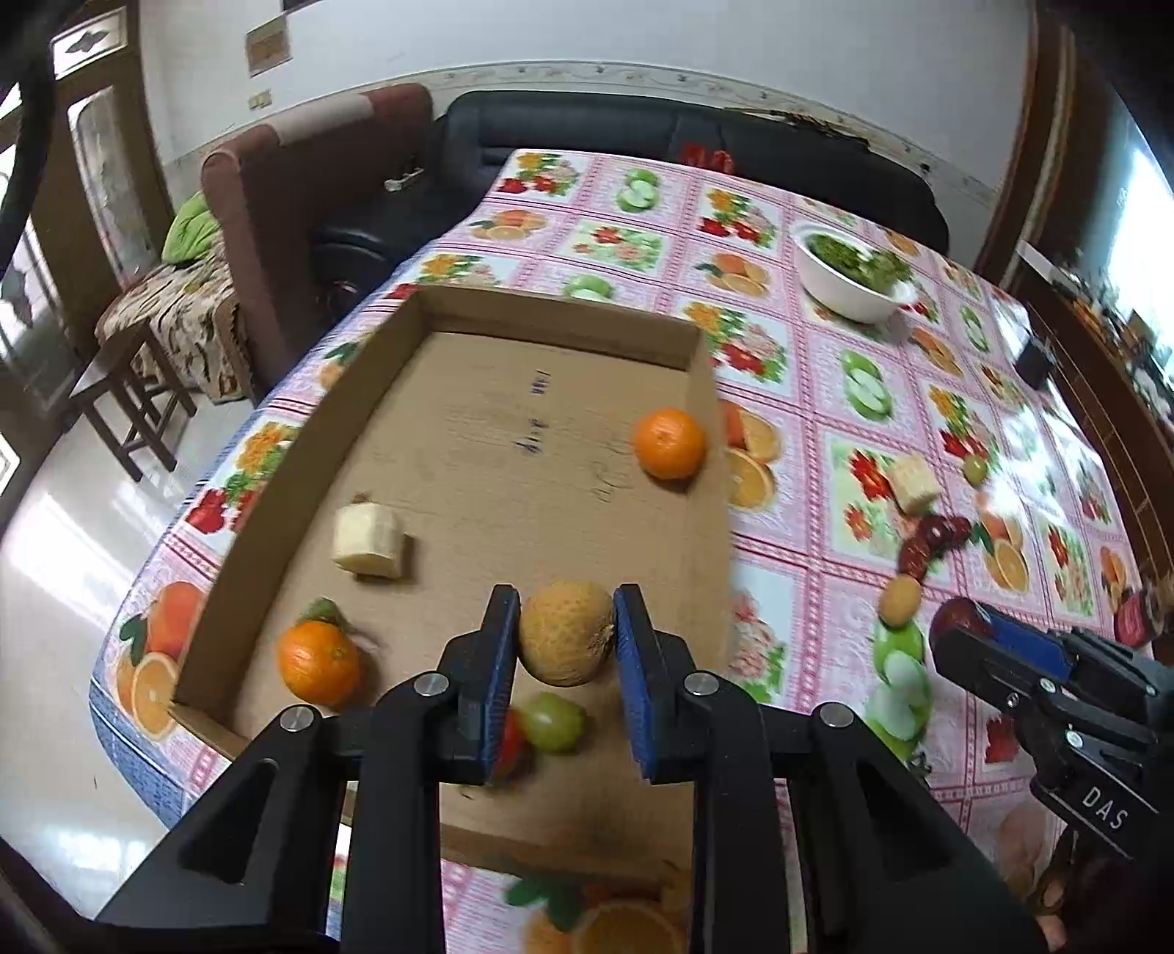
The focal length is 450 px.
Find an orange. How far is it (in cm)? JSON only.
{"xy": [666, 439], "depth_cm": 22.1}
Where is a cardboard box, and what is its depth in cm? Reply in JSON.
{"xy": [486, 412], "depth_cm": 26.3}
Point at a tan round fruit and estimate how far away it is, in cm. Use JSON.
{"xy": [569, 621], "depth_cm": 10.8}
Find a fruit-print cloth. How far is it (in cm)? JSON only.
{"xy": [829, 395], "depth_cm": 29.9}
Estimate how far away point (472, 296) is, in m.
0.29
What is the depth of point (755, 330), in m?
0.34
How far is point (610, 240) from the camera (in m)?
0.42
